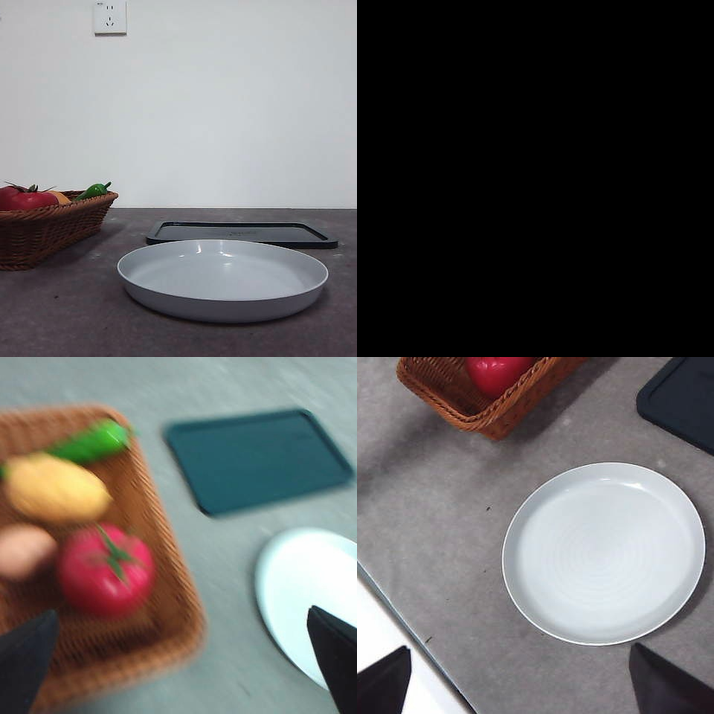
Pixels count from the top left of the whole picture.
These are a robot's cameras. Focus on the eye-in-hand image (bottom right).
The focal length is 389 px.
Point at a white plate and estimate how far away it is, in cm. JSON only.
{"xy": [604, 554], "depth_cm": 37.2}
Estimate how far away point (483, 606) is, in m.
0.40
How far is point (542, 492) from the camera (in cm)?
40.9
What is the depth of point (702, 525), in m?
0.34
